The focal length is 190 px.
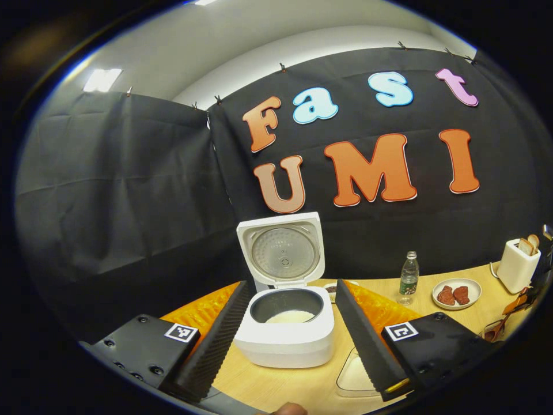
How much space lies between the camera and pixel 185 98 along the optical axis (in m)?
1.300

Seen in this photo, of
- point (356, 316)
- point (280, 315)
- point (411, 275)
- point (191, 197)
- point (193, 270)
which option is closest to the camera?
point (356, 316)

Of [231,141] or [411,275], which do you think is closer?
[411,275]

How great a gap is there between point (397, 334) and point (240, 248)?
116.6cm

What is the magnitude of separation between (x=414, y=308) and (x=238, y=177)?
3.857 ft

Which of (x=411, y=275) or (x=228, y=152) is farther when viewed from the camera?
(x=228, y=152)

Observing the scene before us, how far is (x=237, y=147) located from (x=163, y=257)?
0.848 meters

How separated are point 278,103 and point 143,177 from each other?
81.7 centimetres

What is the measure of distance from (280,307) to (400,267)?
1.792 ft

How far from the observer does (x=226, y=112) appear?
3.593 feet

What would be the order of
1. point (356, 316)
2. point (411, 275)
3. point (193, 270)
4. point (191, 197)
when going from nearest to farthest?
point (356, 316) → point (411, 275) → point (193, 270) → point (191, 197)

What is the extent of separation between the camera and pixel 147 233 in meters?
0.646

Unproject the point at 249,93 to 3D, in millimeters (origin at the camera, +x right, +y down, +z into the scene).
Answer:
(-185, -828, 965)

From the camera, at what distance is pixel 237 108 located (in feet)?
3.426

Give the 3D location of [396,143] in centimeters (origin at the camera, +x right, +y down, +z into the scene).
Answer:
(45.1, -28.1, 55.7)

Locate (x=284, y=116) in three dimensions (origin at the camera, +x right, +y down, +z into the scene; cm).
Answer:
(3.4, -54.3, 86.3)

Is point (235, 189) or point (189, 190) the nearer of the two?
point (189, 190)

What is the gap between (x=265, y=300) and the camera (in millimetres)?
486

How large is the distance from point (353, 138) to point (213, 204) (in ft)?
2.787

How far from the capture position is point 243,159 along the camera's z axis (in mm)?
1104

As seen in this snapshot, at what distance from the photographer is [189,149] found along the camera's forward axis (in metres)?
1.007

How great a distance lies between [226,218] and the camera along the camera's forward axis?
44.11 inches

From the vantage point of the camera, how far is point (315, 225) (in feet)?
1.516
